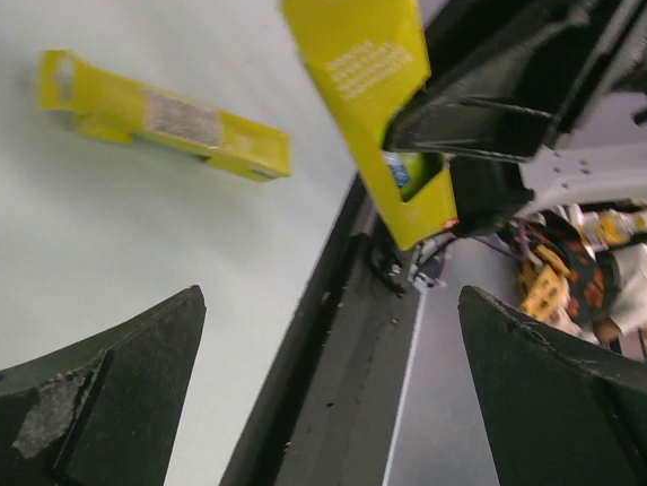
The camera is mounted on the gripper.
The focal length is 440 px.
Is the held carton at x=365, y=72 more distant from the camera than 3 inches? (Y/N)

Y

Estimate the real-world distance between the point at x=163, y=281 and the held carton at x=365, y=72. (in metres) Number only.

0.204

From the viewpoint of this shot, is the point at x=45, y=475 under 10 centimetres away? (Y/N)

Y

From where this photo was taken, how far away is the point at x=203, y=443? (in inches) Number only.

11.0

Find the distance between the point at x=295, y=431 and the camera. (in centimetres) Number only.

33.7

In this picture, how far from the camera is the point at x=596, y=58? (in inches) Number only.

7.5

